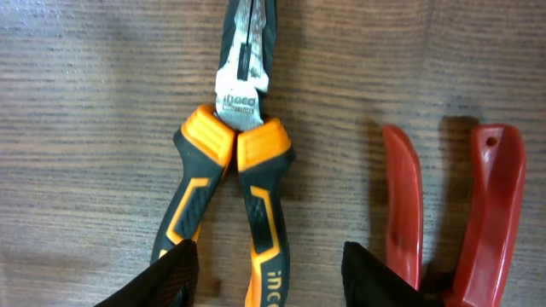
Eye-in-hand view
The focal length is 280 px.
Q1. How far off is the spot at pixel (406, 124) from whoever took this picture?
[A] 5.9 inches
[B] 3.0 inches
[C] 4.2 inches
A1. [C]

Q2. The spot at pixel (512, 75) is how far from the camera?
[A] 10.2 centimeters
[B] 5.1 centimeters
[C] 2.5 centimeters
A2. [A]

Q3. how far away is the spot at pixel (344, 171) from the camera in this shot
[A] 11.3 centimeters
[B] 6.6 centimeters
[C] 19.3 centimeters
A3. [A]

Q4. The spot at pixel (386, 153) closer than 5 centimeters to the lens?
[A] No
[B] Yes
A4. [A]

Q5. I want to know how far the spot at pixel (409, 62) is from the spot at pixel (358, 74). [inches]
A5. 0.7 inches

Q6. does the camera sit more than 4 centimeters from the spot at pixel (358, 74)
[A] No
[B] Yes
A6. [B]

